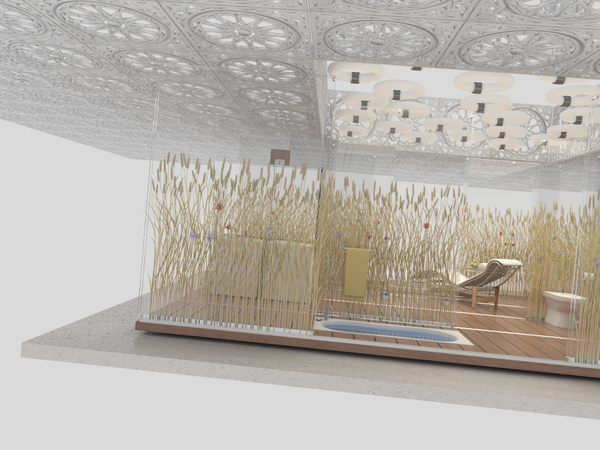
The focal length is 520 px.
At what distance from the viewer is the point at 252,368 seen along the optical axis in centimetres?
455

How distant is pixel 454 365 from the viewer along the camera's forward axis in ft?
17.0

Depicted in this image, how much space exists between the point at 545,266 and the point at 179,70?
568 centimetres

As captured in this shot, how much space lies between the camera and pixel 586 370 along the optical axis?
505 centimetres

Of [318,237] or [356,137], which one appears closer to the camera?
[318,237]

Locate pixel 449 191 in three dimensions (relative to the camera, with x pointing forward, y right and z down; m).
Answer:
(6.33, 1.82, -0.40)

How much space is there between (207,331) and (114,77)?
373cm

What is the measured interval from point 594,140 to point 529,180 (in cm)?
515

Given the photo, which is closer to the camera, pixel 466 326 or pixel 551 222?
pixel 466 326

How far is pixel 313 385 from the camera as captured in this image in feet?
14.8

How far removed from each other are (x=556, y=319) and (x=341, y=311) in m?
3.12

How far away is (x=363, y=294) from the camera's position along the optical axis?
249 inches

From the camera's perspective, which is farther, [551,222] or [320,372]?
[551,222]

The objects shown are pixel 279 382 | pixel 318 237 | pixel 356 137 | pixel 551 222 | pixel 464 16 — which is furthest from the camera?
pixel 551 222

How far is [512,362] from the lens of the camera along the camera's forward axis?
5093mm

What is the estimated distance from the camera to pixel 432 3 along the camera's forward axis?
3.74m

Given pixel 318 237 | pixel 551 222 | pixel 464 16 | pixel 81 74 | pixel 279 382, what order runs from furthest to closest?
pixel 551 222, pixel 81 74, pixel 318 237, pixel 279 382, pixel 464 16

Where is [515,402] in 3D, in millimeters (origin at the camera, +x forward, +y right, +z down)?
(4416, 1830, 1506)

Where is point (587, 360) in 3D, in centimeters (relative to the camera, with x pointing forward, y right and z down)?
(503, 279, 131)

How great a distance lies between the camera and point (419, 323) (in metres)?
6.36

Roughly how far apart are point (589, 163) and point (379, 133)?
2334 millimetres

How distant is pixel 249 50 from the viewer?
5175 millimetres

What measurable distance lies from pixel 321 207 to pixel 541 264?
407cm
